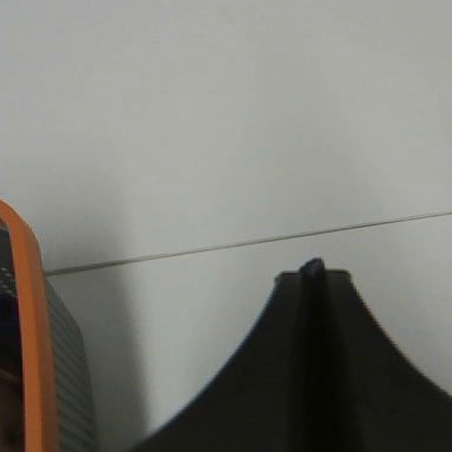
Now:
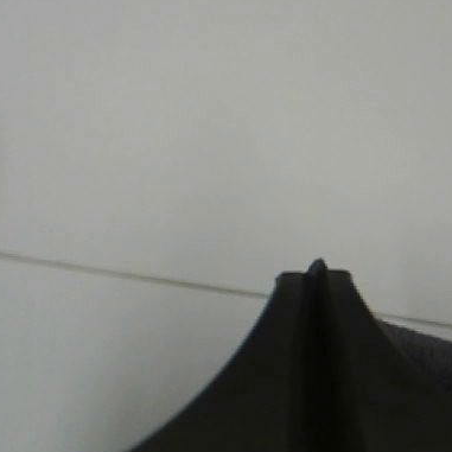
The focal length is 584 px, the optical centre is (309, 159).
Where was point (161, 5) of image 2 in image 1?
[194, 13]
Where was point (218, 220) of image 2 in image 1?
[299, 179]
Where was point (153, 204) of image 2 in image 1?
[245, 184]
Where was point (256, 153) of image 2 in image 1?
[312, 114]
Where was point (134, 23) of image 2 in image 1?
[178, 38]
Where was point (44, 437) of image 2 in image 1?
hidden
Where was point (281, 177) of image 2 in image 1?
[339, 126]
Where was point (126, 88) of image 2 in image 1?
[192, 97]
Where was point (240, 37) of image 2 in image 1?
[266, 16]
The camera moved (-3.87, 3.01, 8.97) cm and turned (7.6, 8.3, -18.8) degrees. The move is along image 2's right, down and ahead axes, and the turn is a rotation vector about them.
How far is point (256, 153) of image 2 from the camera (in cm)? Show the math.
Match in image 1: (312, 114)
Lens distortion: small
With the camera's turn undone = (312, 114) rotated by (-7.6, -8.3, 18.8) degrees = (230, 180)
Disparity in y = 180 - 153 = 27 px
Pixels from centre = 180 - 159 = 21 px
Depth = (focal length * move down - pixels from centre * move ahead) / disparity = (584 * 3.01 - 21 * 8.97) / 27 = (1757.84 - 188.37) / 27 = 1569.47 / 27 = 58.1 cm
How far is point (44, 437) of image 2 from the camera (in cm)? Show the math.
Match in image 1: hidden, so can't triangulate
Estimated depth: about 38.2 cm
